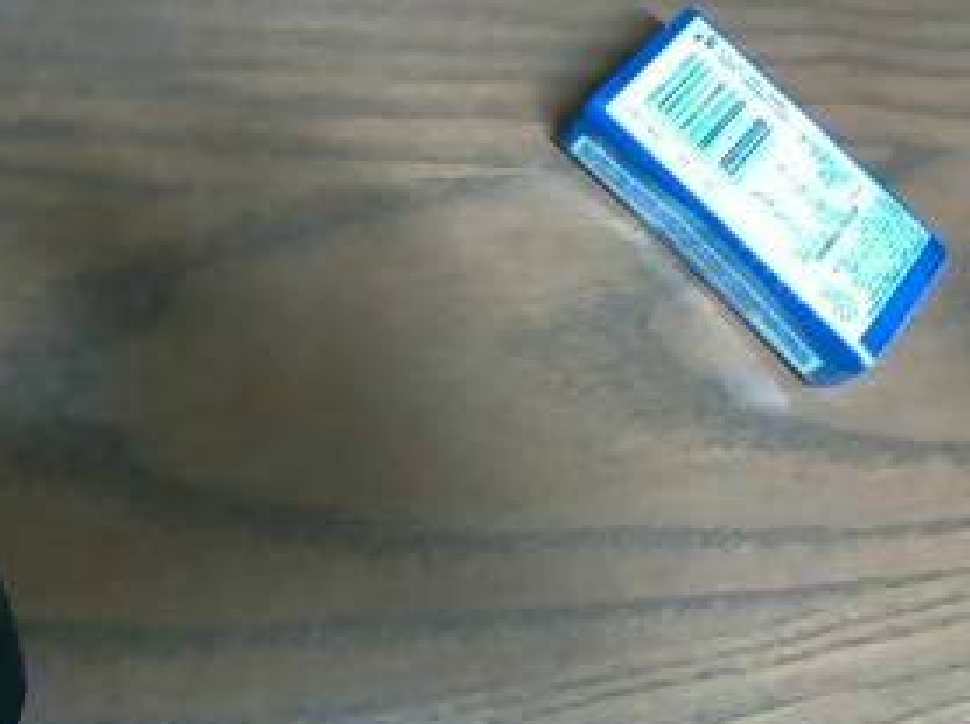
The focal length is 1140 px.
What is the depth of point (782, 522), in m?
0.227
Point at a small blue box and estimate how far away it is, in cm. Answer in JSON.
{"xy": [698, 141], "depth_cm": 22.7}
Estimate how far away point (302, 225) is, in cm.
21.6
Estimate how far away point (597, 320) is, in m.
0.230
